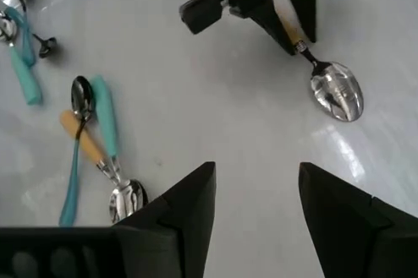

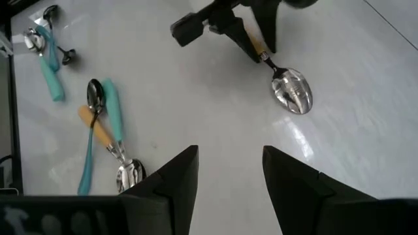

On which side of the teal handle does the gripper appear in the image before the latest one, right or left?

Right

